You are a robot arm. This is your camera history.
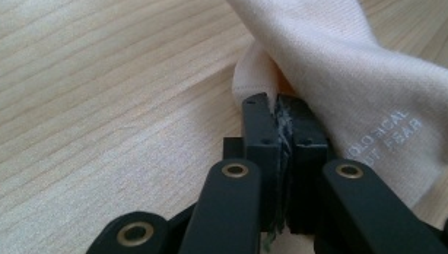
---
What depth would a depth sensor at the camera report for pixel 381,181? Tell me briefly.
It's 2.6 inches away.
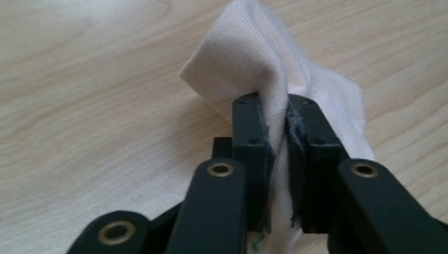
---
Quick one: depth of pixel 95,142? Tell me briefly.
Roughly 5.1 inches from the viewpoint.
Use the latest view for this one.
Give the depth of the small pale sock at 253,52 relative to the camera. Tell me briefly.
Somewhere near 3.7 inches.
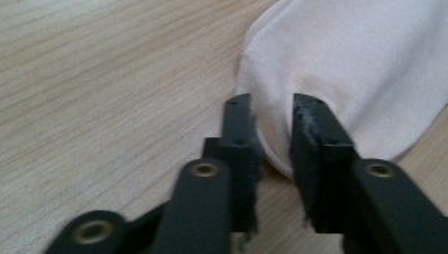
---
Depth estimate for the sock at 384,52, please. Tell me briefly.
Depth: 4.9 inches.
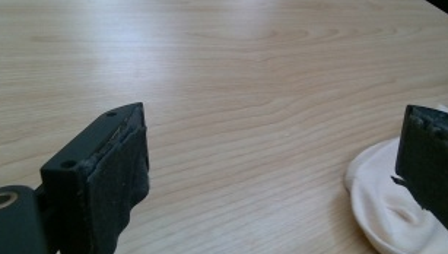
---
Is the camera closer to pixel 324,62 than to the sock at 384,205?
nope
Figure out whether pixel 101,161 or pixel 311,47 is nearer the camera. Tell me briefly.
Pixel 101,161 sits closer.
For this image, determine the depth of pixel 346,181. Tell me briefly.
Maybe 7.8 inches.
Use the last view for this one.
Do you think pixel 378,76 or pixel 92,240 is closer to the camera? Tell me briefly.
Pixel 92,240 is nearer the lens.
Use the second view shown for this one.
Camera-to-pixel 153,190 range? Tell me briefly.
Pixel 153,190 sits about 5.0 inches away.
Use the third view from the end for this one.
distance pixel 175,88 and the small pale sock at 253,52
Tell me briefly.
Just about 2.5 inches.
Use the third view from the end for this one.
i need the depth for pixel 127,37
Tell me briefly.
The depth is 6.2 inches.
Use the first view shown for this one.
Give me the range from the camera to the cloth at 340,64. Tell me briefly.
3.5 inches, roughly.
